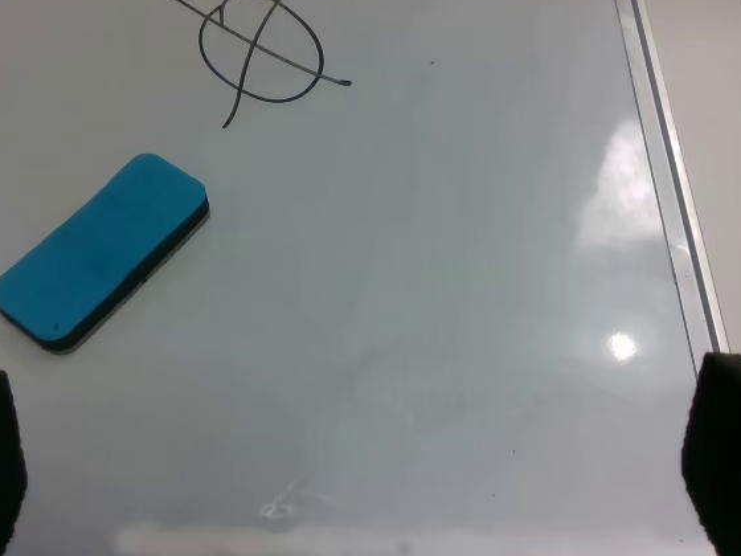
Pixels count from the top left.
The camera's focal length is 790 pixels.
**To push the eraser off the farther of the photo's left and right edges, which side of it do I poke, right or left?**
Left.

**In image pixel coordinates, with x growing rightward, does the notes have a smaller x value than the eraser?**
No.

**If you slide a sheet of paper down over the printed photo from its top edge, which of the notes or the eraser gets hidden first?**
The notes.

